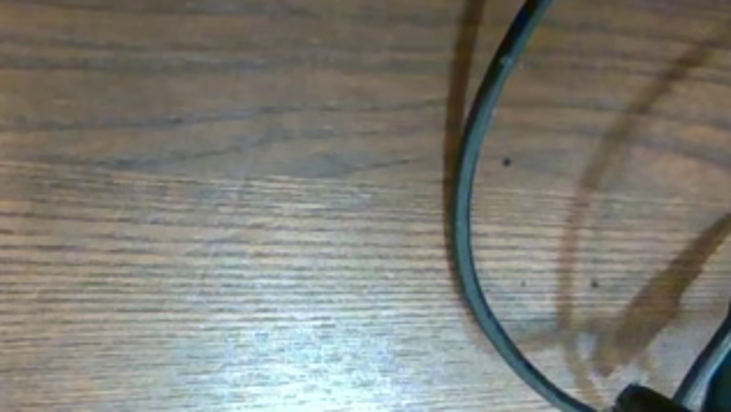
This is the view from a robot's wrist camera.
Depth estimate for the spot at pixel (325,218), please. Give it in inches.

5.9 in

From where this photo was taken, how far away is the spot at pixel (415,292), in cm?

16.8 cm

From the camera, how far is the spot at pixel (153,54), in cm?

12.2 cm

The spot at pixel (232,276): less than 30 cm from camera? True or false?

true

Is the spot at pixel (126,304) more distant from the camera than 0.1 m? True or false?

true

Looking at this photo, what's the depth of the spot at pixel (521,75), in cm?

16.2 cm

